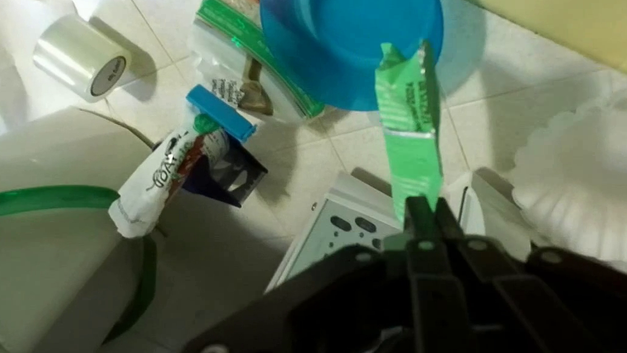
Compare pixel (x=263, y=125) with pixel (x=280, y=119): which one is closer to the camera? Pixel (x=280, y=119)
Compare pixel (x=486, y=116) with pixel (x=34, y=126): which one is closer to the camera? Pixel (x=486, y=116)
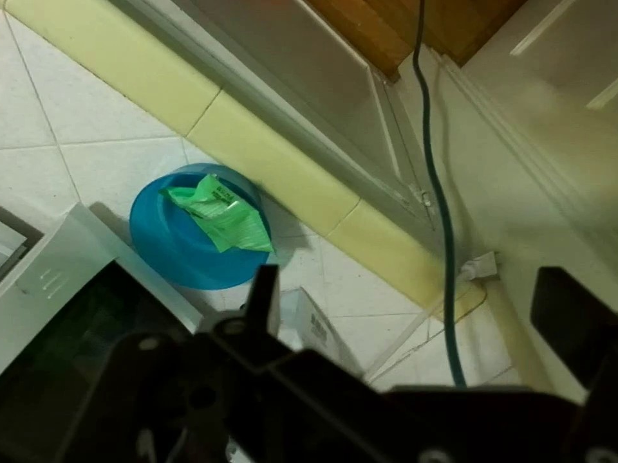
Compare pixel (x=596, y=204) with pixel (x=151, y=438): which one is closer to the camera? Pixel (x=151, y=438)
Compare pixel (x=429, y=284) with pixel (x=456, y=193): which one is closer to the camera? Pixel (x=429, y=284)
